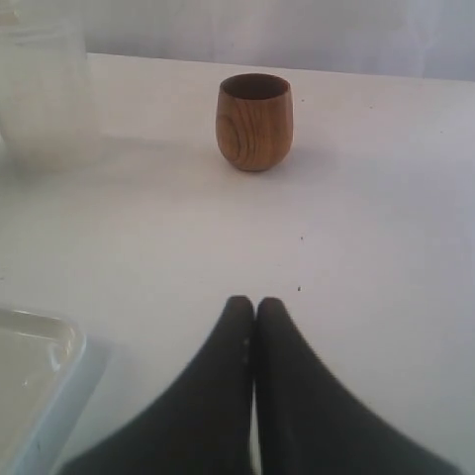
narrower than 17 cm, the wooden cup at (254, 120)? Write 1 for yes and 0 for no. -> 1
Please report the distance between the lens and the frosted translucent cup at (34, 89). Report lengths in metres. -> 0.466 m
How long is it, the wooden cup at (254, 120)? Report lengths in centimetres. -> 10.8 cm
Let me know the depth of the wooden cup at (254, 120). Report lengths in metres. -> 0.470 m
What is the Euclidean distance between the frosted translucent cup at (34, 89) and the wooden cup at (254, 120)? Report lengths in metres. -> 0.211 m
